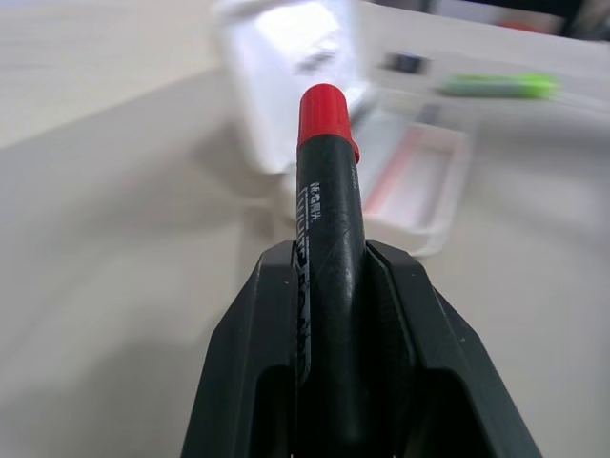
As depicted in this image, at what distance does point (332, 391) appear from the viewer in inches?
2.59

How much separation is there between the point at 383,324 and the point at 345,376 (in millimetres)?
12

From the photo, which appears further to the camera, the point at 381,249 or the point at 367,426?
the point at 381,249

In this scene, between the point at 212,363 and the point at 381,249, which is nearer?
the point at 212,363

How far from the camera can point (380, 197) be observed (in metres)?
0.207

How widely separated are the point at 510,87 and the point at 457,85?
5.2cm

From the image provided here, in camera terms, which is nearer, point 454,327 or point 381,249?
point 454,327

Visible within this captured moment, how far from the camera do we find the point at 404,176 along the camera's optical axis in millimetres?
227

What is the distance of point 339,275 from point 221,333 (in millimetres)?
28

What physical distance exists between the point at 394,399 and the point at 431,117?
10.71 inches

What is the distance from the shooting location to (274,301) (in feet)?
0.217

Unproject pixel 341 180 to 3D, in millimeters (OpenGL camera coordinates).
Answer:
(10, 14, -106)

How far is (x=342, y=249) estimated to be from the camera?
86 millimetres

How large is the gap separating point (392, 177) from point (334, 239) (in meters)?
0.146

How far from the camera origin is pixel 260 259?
0.086 meters

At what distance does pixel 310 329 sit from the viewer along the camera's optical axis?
7.4cm

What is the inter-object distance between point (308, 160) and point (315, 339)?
59mm

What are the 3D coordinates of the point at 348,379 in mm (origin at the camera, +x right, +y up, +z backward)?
(8, -26, -67)

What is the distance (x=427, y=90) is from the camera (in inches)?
13.79

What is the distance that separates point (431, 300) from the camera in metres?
0.067

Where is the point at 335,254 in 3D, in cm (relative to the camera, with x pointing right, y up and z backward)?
(0.7, -0.5, -8.5)
